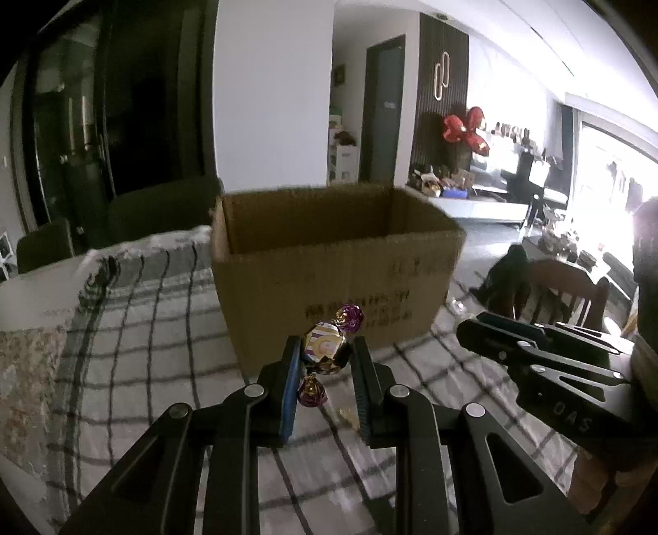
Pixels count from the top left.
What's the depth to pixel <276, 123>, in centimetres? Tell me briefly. From where the picture was taken, pixel <276, 123> is about 109.4 cm away.
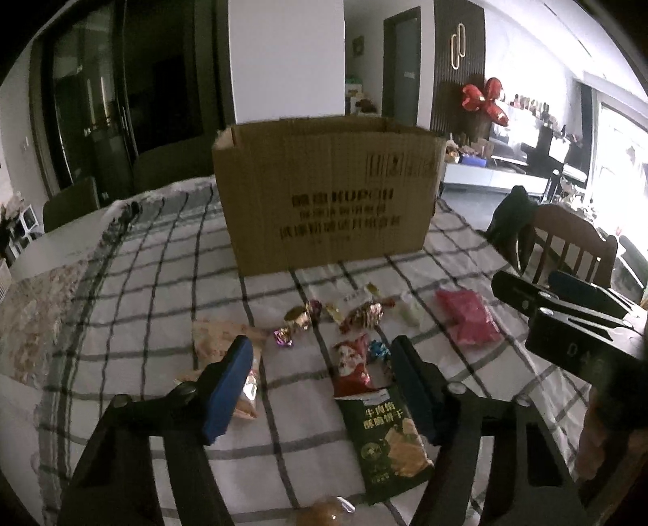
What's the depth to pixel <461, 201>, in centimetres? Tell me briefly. From where the picture was taken, pixel <461, 201> is about 212.8 cm away.
